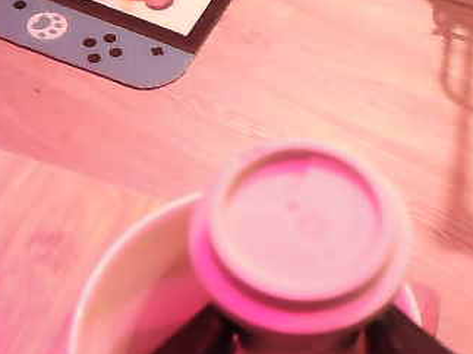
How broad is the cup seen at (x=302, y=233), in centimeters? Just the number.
3.2
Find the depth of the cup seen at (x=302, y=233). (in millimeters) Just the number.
99
